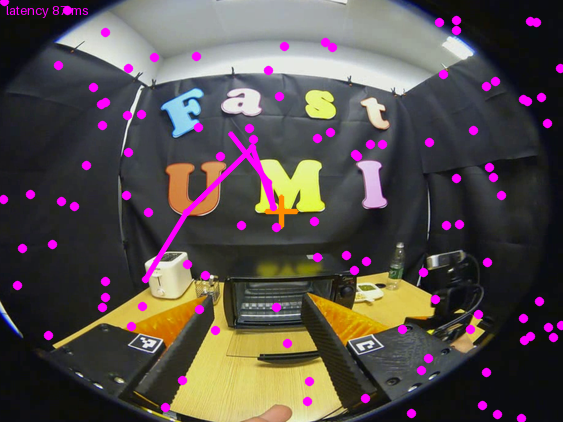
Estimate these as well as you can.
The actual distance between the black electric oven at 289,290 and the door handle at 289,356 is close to 31.2 centimeters.
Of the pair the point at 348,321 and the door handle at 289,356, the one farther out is the door handle at 289,356.
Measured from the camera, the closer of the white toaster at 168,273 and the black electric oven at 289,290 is the white toaster.
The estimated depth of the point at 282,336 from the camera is 40.5 centimeters.
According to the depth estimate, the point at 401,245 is 62.2 centimeters from the camera.
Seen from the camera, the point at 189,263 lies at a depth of 84.0 centimeters.
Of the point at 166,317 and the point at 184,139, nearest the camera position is the point at 166,317.
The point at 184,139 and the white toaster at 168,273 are 76.3 centimeters apart.
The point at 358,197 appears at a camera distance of 94.7 centimeters.
